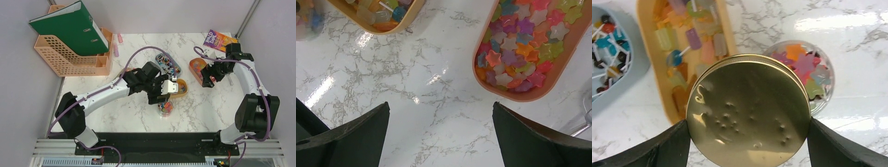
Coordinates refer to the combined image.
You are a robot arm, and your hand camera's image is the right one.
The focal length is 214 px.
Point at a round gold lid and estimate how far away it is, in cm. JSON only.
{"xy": [749, 112], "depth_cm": 13.3}
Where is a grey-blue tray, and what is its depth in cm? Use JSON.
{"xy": [640, 57], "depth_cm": 27.5}
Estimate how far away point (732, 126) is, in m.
0.137
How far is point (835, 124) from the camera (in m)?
0.270
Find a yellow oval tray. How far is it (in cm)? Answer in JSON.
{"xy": [728, 31], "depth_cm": 24.7}
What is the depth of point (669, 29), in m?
0.278
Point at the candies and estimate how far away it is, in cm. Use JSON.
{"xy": [797, 55], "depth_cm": 20.7}
